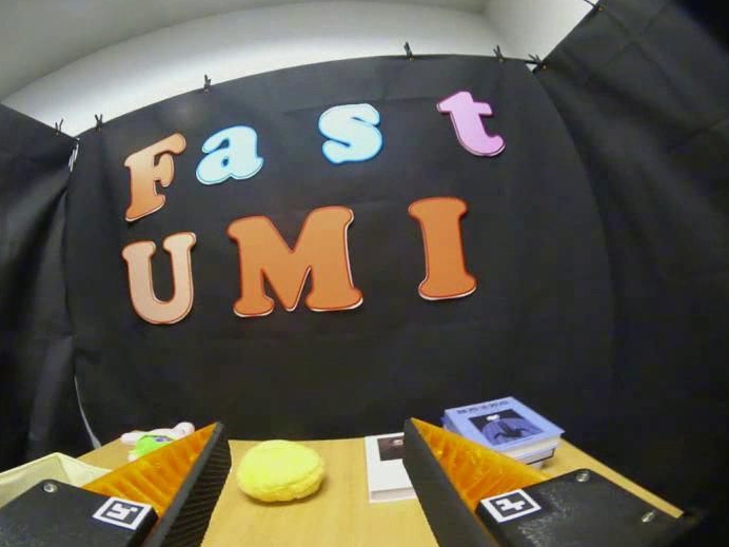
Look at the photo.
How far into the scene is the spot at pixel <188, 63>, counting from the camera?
Somewhere near 1416 mm.
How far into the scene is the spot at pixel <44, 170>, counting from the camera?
Somewhere near 935 mm.
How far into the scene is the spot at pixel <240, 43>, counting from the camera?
Somewhere near 1444 mm.
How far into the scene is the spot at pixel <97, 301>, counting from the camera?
Somewhere near 973 mm.
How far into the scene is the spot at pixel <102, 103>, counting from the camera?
Somewhere near 1405 mm.
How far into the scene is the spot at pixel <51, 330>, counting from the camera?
Somewhere near 843 mm.
